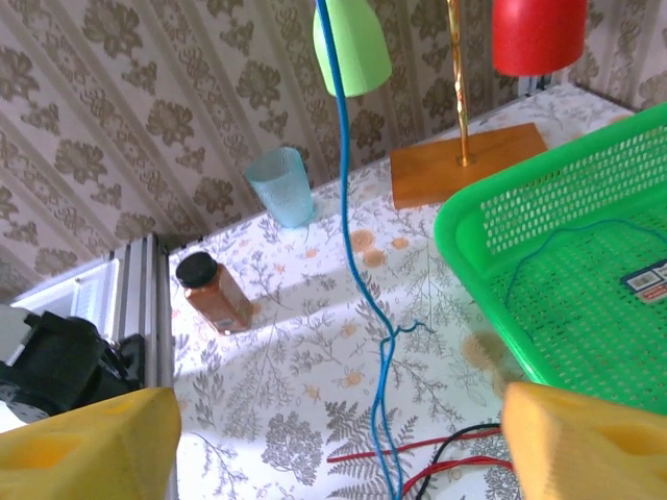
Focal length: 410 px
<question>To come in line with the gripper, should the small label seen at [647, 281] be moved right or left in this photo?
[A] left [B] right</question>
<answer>[A]</answer>
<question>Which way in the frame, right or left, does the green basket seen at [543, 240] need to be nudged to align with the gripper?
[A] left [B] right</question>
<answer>[A]</answer>
